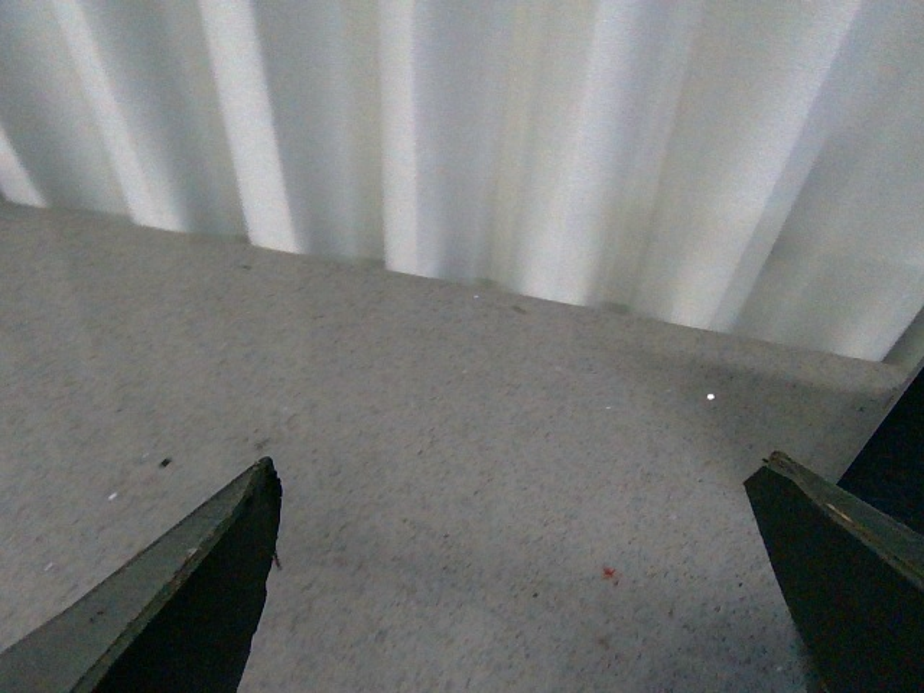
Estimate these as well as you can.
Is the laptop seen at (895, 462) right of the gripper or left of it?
right
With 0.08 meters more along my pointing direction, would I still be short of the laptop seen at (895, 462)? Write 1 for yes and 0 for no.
1
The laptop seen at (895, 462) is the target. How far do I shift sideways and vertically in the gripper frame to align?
right 0.227 meters, down 0.136 meters
